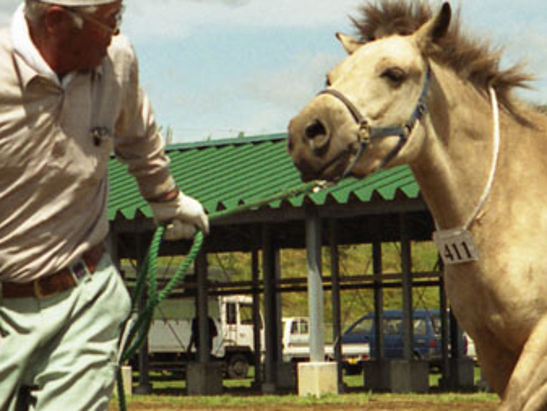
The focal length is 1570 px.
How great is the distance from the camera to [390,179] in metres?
26.4

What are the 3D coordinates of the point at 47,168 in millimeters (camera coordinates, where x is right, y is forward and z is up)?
(-729, 5060, 121)

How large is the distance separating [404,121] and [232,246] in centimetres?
3280

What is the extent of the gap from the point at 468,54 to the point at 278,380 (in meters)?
29.1

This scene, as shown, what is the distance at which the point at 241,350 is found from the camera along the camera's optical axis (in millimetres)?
47210

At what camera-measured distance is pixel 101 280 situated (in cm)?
519

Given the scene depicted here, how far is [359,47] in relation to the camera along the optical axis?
7.40 meters

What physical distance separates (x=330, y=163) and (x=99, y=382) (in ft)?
7.03

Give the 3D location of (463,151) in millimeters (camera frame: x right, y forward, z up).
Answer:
(885, 7324, 250)

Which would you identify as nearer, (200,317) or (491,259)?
(491,259)

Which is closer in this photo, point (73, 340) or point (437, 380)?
point (73, 340)

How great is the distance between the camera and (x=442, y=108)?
7357 mm

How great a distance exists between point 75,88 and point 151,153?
63 cm

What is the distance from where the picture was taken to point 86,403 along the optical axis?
4.96m

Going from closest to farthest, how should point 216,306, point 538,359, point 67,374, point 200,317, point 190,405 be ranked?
point 67,374
point 538,359
point 190,405
point 200,317
point 216,306

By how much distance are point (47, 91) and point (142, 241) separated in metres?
28.7

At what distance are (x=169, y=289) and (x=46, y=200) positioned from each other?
1513 mm

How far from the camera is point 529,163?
7.36 m

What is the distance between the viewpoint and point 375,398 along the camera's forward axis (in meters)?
26.9

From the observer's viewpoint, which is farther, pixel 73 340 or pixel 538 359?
pixel 538 359

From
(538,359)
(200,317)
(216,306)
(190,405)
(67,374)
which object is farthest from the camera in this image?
(216,306)

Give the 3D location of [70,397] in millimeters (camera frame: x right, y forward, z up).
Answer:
(-640, 4958, -604)

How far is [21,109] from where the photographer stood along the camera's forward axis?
5.02 metres
